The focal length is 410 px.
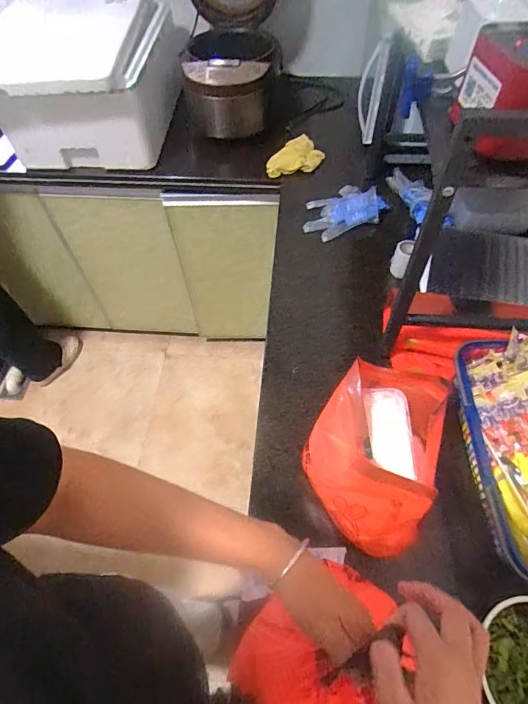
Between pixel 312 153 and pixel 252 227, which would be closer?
pixel 312 153

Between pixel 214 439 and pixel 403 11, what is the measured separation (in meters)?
1.26

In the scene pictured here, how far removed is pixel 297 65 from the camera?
141.9cm

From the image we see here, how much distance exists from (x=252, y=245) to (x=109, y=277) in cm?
50.1

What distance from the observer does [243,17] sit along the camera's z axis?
3.904 feet

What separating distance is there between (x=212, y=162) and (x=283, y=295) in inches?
23.44

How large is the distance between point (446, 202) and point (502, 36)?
17.4 cm

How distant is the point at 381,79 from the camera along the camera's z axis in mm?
882

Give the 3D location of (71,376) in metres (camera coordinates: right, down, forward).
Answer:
(-0.764, 0.098, 1.615)

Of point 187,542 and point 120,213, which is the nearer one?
point 187,542

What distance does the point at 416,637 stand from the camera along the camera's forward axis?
0.968ft

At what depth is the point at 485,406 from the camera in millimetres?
598

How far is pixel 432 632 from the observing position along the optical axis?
0.30 m

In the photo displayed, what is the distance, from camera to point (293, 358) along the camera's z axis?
2.454 ft

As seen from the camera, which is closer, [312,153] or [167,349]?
[312,153]

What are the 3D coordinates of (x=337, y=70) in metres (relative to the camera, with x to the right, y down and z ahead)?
(0.269, -1.027, 1.501)

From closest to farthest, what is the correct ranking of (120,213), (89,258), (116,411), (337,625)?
(337,625)
(120,213)
(89,258)
(116,411)

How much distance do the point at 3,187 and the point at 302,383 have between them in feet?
3.35

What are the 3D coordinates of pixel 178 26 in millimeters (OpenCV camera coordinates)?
(-236, -899, 1139)

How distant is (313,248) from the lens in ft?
3.02

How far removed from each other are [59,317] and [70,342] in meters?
0.11

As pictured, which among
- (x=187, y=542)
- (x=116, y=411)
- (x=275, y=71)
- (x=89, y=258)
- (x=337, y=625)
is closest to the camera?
(x=337, y=625)

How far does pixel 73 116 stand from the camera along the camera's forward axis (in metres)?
0.93
